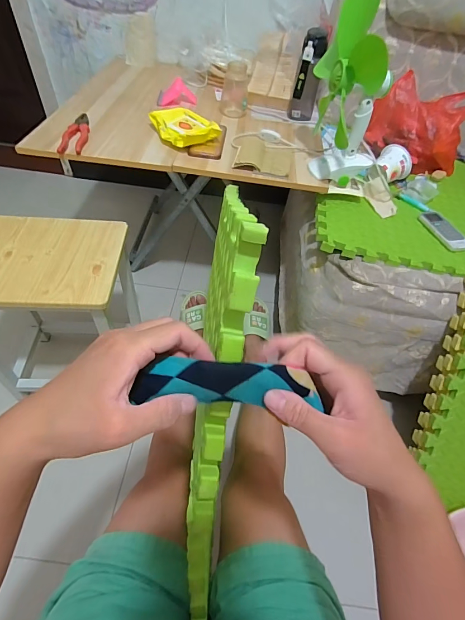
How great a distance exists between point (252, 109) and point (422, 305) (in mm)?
738

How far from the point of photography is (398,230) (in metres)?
0.810

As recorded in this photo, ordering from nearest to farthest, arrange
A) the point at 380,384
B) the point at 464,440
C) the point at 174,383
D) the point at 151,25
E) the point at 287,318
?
the point at 174,383 → the point at 464,440 → the point at 380,384 → the point at 287,318 → the point at 151,25

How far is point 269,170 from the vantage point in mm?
770

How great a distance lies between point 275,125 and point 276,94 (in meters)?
0.125

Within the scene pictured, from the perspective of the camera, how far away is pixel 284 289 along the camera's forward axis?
43.80 inches

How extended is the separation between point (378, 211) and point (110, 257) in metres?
0.640

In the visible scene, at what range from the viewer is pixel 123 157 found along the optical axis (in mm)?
775

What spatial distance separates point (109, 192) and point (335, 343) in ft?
4.200

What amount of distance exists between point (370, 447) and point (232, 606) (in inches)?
14.53

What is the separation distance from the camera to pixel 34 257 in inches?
26.22

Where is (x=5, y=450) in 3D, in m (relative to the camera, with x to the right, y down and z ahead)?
(-0.134, 0.083, 0.201)

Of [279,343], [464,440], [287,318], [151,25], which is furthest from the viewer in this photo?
[151,25]

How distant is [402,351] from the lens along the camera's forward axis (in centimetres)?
81.8

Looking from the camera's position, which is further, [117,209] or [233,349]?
[117,209]

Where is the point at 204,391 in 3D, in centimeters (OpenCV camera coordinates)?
(-2.0, 5.8, 24.3)

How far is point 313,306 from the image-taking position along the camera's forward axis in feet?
2.556

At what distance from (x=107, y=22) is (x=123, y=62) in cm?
13.4

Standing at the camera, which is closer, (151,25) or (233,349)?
(233,349)

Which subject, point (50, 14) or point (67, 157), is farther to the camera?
point (50, 14)

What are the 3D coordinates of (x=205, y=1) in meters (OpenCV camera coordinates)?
(-0.087, -1.007, 1.113)

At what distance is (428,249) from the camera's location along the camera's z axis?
76.9 centimetres

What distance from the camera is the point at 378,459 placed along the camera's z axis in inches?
8.75
